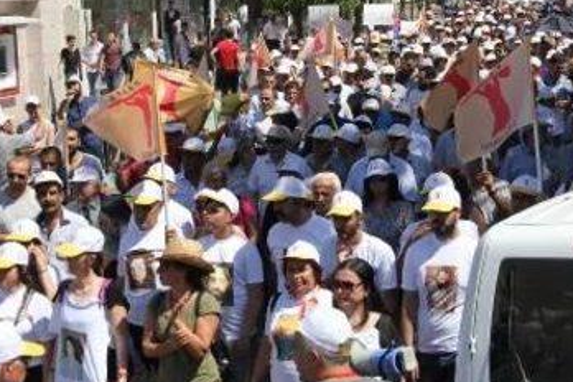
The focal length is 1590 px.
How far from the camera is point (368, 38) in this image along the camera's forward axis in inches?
1198

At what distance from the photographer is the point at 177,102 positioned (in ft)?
42.3

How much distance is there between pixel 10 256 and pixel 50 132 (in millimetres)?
7538

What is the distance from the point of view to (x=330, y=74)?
1960 cm

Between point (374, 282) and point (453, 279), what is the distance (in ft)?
1.74

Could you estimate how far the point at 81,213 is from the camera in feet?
36.1

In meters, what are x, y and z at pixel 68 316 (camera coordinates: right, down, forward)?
(-1.09, 0.63, 8.01)

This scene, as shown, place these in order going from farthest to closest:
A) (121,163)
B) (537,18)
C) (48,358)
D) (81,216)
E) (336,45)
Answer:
(537,18) → (336,45) → (121,163) → (81,216) → (48,358)

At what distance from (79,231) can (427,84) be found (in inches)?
378

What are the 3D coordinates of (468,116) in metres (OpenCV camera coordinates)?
(1.25, -0.51, 10.88)

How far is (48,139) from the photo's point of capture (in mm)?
15522

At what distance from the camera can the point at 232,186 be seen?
1215 centimetres

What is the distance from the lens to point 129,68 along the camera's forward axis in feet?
103

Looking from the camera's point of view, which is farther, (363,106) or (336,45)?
(336,45)

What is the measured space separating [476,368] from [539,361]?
0.25 m

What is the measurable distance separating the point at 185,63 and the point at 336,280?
27973mm

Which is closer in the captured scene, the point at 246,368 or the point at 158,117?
the point at 246,368

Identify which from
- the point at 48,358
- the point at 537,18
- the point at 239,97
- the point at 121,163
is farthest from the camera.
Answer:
the point at 537,18

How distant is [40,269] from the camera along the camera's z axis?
8.59m

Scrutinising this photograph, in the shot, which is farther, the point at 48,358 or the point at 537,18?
the point at 537,18

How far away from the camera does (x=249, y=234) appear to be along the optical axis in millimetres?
10546

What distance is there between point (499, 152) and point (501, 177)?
170 centimetres

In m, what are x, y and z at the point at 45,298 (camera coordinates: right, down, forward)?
(-1.27, 0.57, 8.45)
